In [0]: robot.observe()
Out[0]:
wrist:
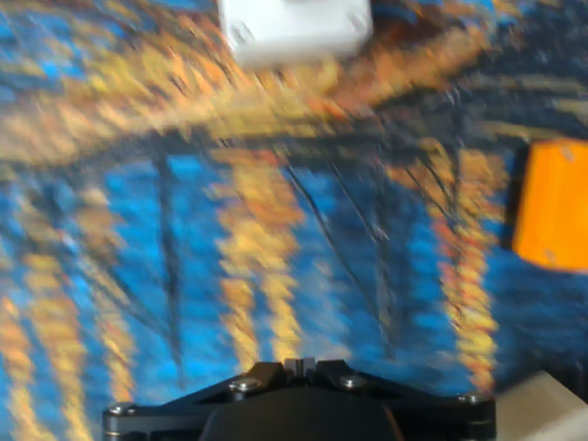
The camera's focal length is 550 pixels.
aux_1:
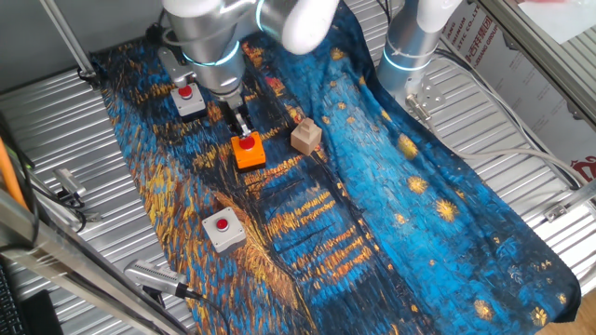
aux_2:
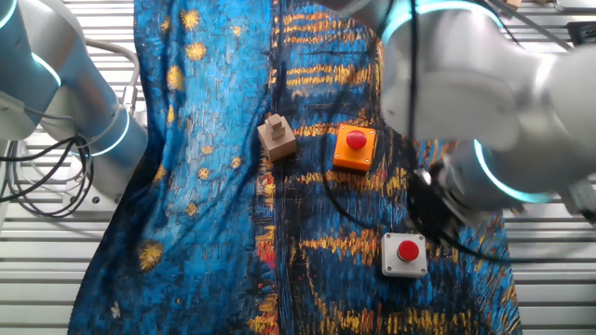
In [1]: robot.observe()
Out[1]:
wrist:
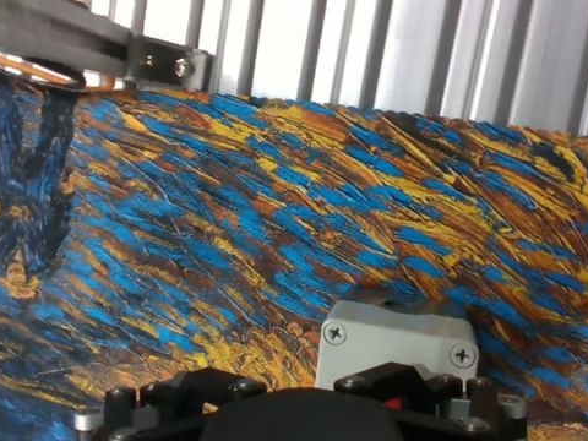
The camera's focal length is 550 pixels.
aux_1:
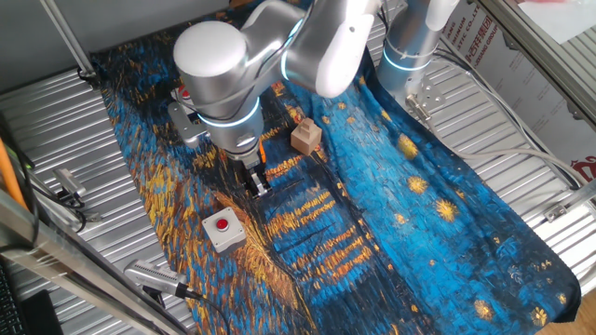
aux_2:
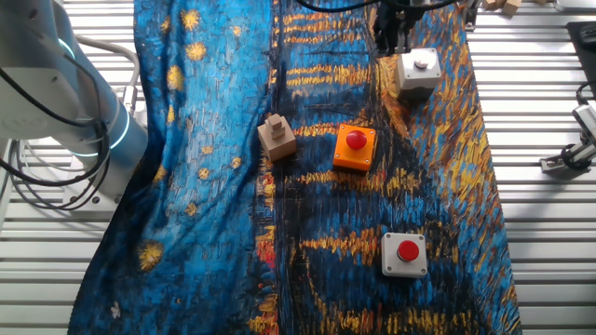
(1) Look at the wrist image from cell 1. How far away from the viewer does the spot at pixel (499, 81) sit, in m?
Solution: 0.319 m
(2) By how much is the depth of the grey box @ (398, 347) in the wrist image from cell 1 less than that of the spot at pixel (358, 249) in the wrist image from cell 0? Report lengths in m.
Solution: 0.112 m
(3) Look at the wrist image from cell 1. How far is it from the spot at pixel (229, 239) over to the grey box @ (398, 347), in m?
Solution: 0.147 m
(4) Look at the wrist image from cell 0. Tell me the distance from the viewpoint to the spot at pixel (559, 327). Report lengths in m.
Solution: 0.378 m
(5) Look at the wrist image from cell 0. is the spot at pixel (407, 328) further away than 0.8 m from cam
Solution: no
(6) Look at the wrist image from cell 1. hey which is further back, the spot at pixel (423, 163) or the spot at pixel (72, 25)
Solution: the spot at pixel (423, 163)
